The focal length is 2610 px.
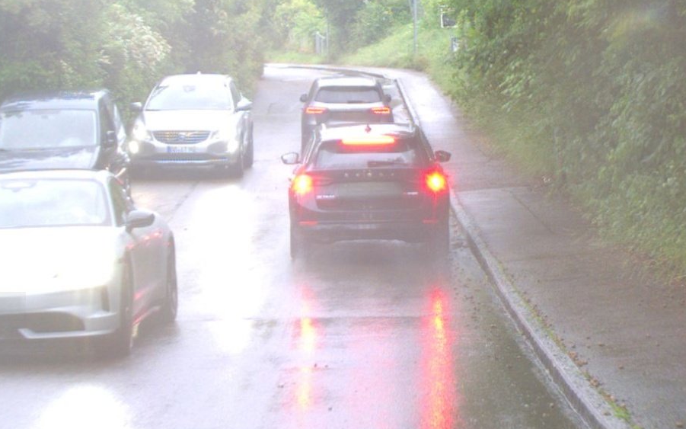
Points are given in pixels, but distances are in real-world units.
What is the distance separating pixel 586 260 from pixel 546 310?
4.82 meters

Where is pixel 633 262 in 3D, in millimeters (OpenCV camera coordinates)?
(2852, 471, 25575)

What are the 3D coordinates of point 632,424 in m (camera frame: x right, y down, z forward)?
(1.54, 1.11, 13.88)

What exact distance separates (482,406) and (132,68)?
30.7 meters

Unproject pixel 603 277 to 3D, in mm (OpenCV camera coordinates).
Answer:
(2429, 586, 24347)

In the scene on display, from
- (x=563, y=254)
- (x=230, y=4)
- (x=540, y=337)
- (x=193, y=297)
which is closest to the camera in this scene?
(x=540, y=337)

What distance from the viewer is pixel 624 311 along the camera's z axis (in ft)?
68.5

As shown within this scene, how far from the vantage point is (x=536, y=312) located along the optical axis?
22009mm

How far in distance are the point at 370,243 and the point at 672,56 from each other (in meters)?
3.94

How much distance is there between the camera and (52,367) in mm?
19054

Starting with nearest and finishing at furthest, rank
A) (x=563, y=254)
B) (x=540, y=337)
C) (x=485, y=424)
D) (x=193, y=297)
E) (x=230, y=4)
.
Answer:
(x=485, y=424)
(x=540, y=337)
(x=193, y=297)
(x=563, y=254)
(x=230, y=4)

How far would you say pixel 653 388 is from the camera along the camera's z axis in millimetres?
15652

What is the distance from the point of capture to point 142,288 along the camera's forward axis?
1929 cm

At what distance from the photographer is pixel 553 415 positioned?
15.6 metres

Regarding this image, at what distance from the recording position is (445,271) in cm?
2673

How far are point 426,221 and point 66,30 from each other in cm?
1091

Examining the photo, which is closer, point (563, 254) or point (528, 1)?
point (563, 254)

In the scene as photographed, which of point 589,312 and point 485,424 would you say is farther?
point 589,312

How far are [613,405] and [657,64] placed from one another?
11345mm

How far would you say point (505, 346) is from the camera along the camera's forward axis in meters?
19.7

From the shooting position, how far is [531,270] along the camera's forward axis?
84.1 feet

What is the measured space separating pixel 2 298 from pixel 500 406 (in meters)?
4.56
